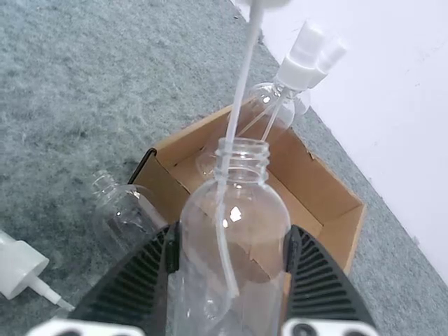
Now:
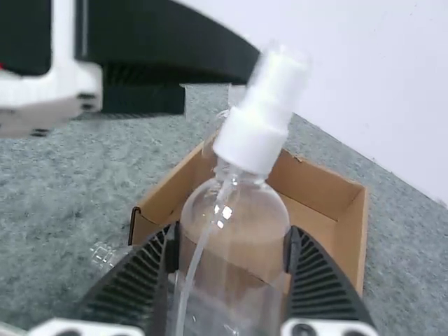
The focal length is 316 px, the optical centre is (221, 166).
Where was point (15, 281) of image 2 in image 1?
[4, 181]
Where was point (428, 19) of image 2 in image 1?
out of view
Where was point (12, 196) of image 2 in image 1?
[19, 91]
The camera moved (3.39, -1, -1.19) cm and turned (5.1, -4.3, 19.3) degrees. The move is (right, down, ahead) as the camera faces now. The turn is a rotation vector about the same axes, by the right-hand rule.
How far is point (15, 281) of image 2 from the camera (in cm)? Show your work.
In image 1: (4, 181)
Lens distortion: small
Without the rotation = (4, 181) rotated by (-5.1, 4.3, -19.3) degrees = (54, 273)
Disparity in x = 54 − 15 = 39 px
Pixels from centre = 54 − 221 = -167 px
Depth = (focal length × move right − pixels from centre × move ahead) ÷ disparity = (316 × 3.39 − (-167) × (-1.19)) ÷ 39 = (1071.24 − 198.73) ÷ 39 = 872.51 ÷ 39 = 22.4 cm
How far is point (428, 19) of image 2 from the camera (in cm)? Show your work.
In image 1: out of view, so can't triangulate
Depth ≈ 37.6 cm
